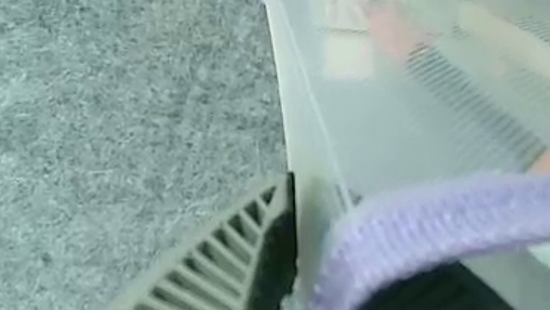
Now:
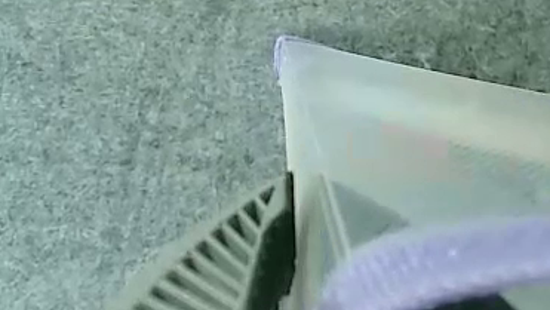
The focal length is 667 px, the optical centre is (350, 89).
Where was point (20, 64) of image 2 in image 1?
[78, 9]
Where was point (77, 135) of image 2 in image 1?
[129, 84]
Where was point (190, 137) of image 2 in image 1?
[238, 96]
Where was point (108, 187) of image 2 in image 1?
[155, 137]
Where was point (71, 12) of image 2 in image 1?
out of view
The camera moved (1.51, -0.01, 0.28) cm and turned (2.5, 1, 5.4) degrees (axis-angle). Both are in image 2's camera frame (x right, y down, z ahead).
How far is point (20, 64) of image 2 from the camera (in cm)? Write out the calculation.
Same point in image 1: (78, 9)
Lens distortion: small
Corrected for the turn = (78, 9) rotated by (-2.5, -1, -5.4) degrees = (60, 64)
Shift in x = 60 − 20 = 40 px
Pixels from centre = 60 − 350 = -290 px
Depth = (focal length × move right − pixels from centre × move ahead) / shift = (667 × 1.51 − (-290) × 0.28) / 40 = (1007.17 − (-81.2)) / 40 = 1088.37 / 40 = 27.2 cm
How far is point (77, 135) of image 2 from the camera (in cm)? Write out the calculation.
Same point in image 1: (129, 84)
Lens distortion: small
Corrected for the turn = (129, 84) rotated by (-2.5, -1, -5.4) degrees = (118, 135)
Shift in x = 118 − 77 = 41 px
Pixels from centre = 118 − 350 = -232 px
Depth = (focal length × move right − pixels from centre × move ahead) / shift = (667 × 1.51 − (-232) × 0.28) / 41 = (1007.17 − (-64.96)) / 41 = 1072.13 / 41 = 26.1 cm
